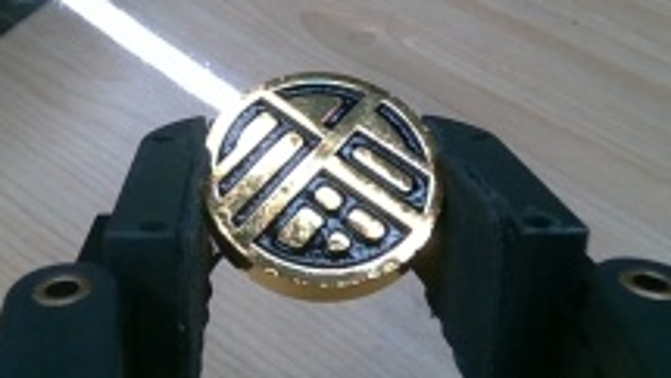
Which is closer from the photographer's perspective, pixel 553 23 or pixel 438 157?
pixel 438 157

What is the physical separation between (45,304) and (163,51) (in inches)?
7.22

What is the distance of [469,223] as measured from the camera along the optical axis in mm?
84

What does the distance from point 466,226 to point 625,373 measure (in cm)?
2.6

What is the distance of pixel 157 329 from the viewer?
7.2 centimetres

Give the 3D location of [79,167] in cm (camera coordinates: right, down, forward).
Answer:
(-8.1, -0.7, 20.7)

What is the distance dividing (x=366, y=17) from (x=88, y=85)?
10.3 cm

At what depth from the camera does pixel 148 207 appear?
75mm

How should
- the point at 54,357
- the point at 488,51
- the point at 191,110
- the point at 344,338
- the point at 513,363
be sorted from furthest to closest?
the point at 488,51 > the point at 191,110 > the point at 344,338 > the point at 513,363 > the point at 54,357

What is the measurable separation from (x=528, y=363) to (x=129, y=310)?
0.043 m

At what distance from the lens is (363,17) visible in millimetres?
248

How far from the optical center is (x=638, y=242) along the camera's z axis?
0.210m

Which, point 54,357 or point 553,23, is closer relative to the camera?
point 54,357

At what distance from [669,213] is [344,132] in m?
0.153

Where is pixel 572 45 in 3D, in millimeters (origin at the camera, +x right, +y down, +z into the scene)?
(83, -52, 248)

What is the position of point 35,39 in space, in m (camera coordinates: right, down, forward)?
(-0.109, -0.054, 0.232)

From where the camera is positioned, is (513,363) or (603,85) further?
(603,85)

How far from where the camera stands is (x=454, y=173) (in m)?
0.090

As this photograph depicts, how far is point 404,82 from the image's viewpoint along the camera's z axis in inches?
9.21

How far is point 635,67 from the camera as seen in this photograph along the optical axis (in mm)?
244

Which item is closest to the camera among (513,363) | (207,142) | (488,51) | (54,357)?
(54,357)

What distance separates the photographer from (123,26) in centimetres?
23.8

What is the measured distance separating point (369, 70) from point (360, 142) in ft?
0.468
